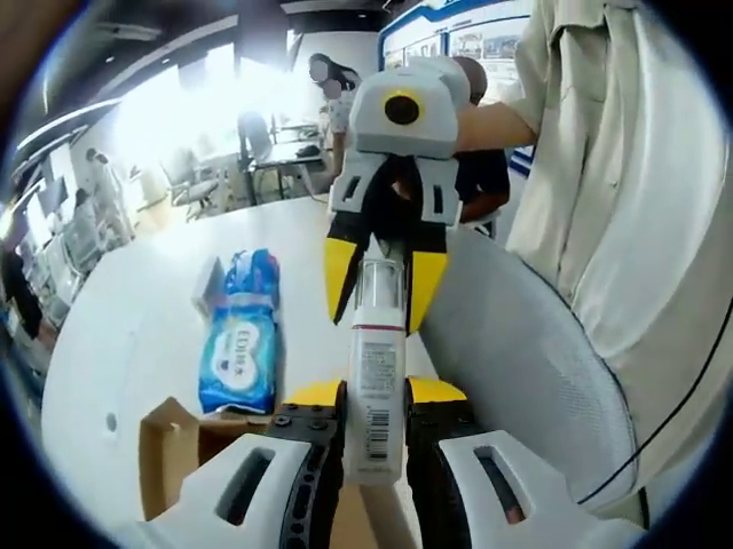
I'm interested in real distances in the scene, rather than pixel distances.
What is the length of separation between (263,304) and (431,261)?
307 millimetres

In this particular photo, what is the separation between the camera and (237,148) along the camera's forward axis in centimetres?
180.8

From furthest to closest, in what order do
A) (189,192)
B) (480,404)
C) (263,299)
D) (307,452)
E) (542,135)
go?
1. (189,192)
2. (263,299)
3. (480,404)
4. (542,135)
5. (307,452)

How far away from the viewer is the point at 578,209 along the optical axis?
0.175m

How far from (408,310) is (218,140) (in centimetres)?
394.2

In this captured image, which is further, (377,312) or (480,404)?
(480,404)

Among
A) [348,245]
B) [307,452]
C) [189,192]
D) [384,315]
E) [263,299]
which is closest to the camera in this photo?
[307,452]

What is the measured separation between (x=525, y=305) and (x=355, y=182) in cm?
23.6

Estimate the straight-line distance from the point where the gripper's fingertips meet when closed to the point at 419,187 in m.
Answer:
0.123

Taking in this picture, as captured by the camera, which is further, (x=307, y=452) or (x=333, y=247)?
(x=333, y=247)

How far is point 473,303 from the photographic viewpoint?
315 millimetres

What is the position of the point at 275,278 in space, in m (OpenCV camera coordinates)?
(-0.190, 0.012, 0.433)

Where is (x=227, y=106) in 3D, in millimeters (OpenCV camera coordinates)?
(-2567, -2874, 2864)

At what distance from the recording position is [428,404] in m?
0.081

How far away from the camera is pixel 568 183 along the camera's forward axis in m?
0.185

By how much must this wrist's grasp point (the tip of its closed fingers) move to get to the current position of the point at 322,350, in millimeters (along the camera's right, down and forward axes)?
(-75, 65, 214)

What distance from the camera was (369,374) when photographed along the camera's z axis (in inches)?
4.10

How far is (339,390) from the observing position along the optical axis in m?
0.099

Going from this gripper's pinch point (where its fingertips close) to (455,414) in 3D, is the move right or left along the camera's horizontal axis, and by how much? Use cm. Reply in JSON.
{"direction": "right", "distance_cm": 3.1}

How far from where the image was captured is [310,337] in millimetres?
354

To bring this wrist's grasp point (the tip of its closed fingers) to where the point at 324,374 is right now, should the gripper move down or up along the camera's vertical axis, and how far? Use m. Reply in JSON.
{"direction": "down", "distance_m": 0.091}

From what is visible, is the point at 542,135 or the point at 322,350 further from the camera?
the point at 322,350

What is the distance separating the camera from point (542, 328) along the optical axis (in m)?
0.224

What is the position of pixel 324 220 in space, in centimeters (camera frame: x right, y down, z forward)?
(-13.5, -13.9, 62.5)

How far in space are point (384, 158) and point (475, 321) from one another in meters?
0.250

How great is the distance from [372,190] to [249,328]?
0.283 m

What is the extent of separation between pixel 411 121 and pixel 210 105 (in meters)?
4.801
